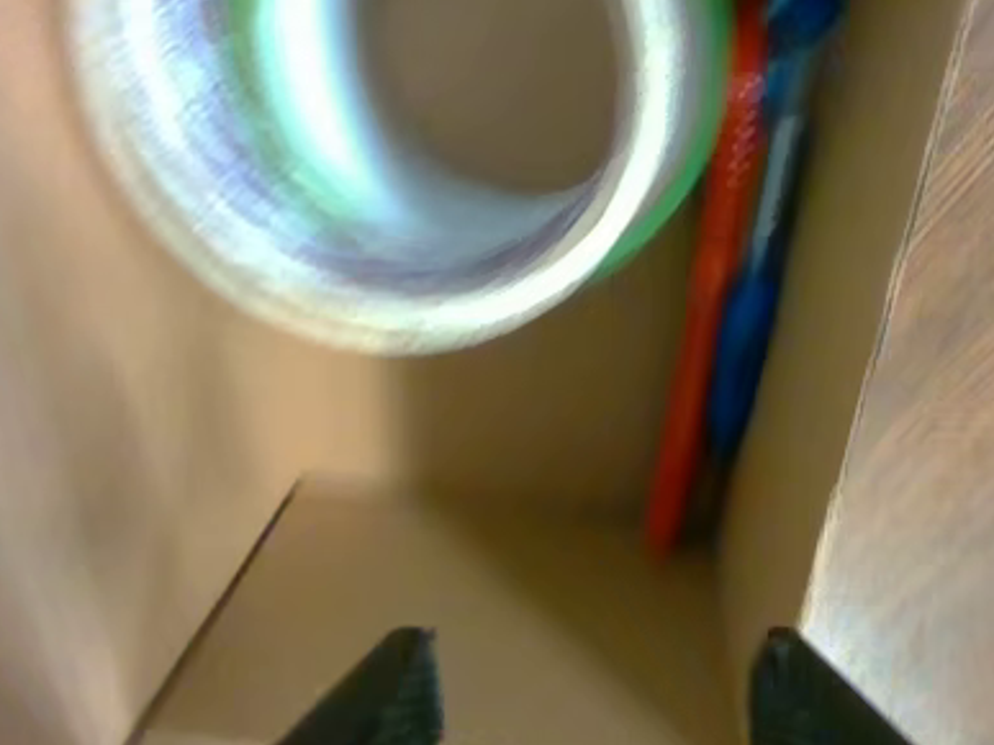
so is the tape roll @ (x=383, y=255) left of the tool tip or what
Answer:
yes
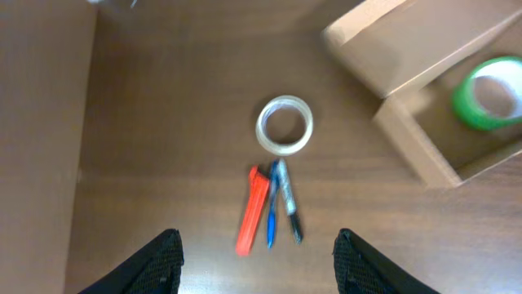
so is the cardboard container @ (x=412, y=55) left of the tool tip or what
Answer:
no
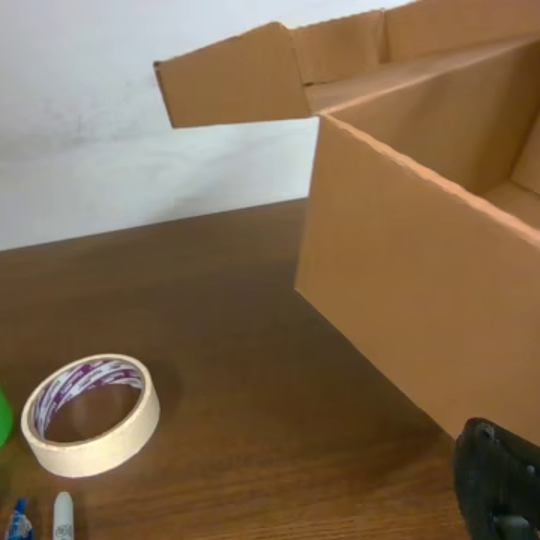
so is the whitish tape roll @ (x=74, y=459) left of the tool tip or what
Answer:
yes
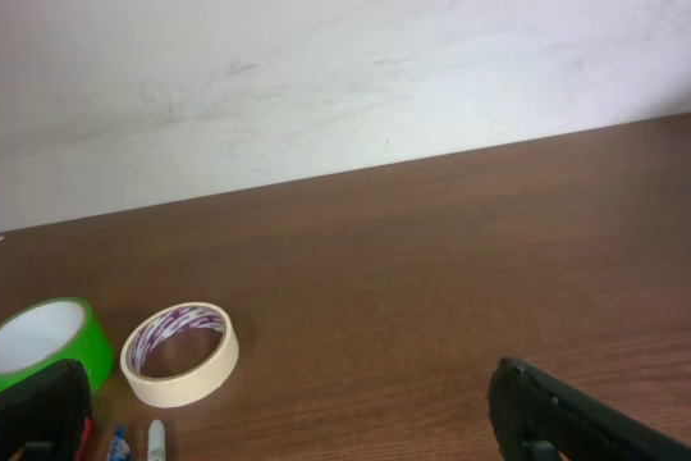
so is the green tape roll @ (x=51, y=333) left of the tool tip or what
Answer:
yes
